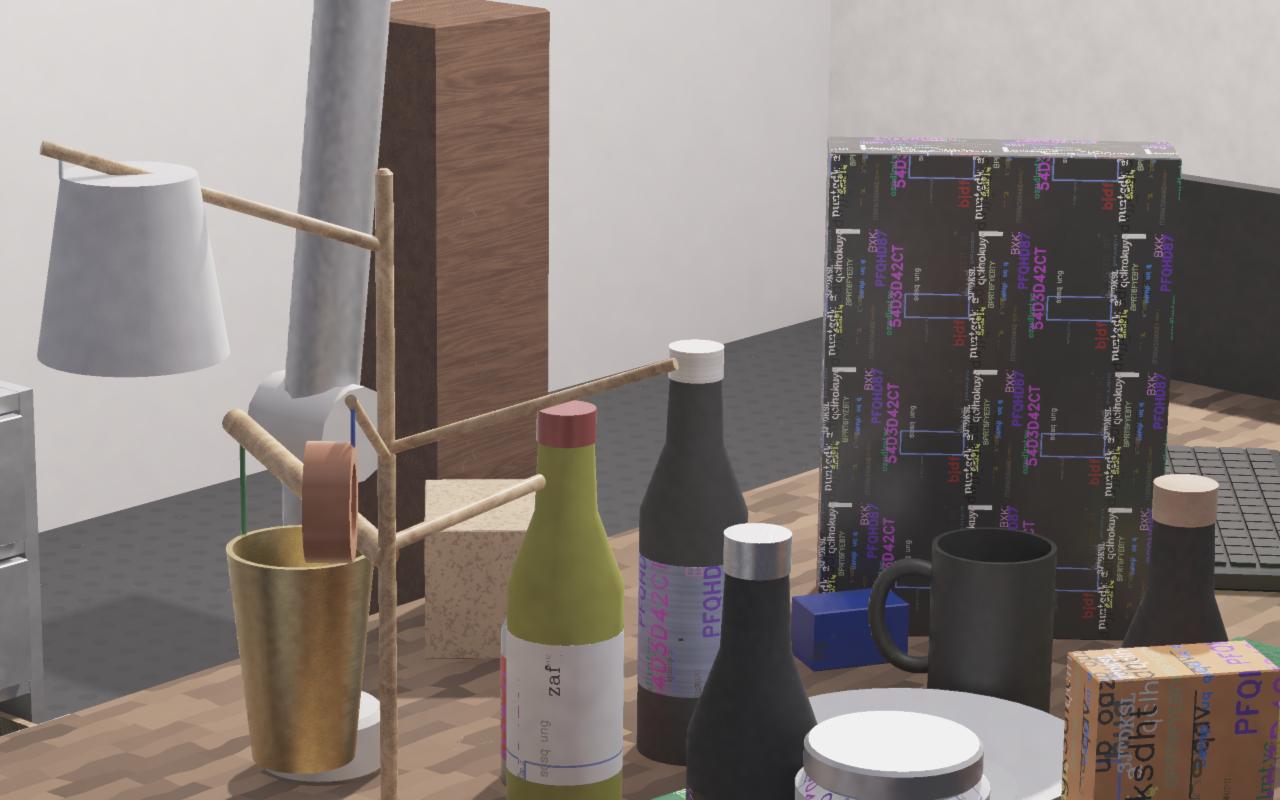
Operator: With the gripper opened to 0.05m, will the roll of tape fit between the fingers?
Robot: Yes
Operator: Can you estimate how far the cup at (131, 276) is from the box at (843, 629)? No need to be exact.
Robot: 0.7m
